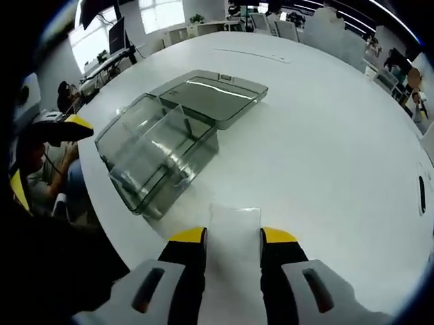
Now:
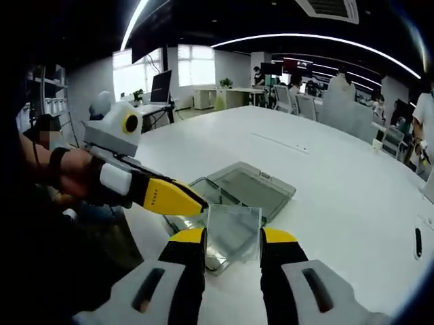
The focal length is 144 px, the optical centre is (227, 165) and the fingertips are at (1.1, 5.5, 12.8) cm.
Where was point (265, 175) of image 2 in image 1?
[225, 77]
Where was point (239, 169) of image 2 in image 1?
[195, 78]
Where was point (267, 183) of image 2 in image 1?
[229, 86]
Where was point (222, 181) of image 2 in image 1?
[169, 93]
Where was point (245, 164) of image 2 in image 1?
[202, 72]
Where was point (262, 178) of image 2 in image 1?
[221, 81]
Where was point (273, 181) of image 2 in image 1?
[236, 81]
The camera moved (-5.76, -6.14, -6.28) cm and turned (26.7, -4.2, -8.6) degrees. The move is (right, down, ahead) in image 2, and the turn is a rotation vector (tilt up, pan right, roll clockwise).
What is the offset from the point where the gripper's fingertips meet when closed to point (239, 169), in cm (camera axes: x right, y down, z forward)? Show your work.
Same point in image 1: (195, 78)
Lens distortion: too large to triangulate
Estimated depth ≈ 35.9 cm
Right of the camera = (x - centre x) · depth / focal length = (239 - 227) · 35.9 / 144 = 3.0 cm
Down from the camera = (y - centre y) · depth / focal length = (169 - 165) · 35.9 / 144 = 1.0 cm
Offset = (right, down, depth) - fingertips = (3.0, 1.0, 35.9) - (1.1, 5.5, 12.8) = (1.9, -4.5, 23.1) cm
Between the fingers? no
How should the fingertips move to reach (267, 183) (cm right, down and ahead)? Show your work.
Same point in image 1: (229, 86)
Lens distortion: too large to triangulate
Estimated depth ≈ 32.1 cm
Right of the camera ≈ 9.2 cm
Down from the camera ≈ 4.1 cm
Offset = (right, down, depth) - fingertips = (9.2, 4.1, 32.1) - (1.1, 5.5, 12.8) = (8.1, -1.4, 19.3) cm
Between the fingers? no
